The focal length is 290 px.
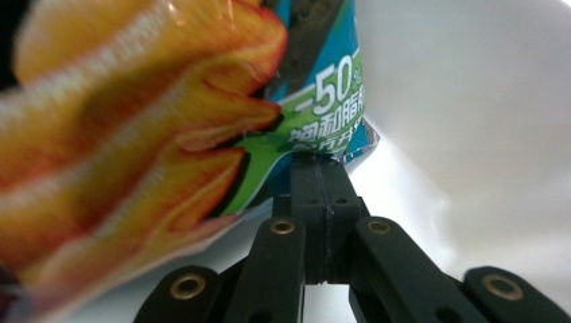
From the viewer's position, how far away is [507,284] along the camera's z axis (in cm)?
5.9

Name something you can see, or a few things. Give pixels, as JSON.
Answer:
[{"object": "chip bag", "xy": [323, 101]}]

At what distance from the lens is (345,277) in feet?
0.27

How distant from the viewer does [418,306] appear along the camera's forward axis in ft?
0.17

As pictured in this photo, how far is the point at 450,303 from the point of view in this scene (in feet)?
0.17

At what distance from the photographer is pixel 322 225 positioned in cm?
8.0
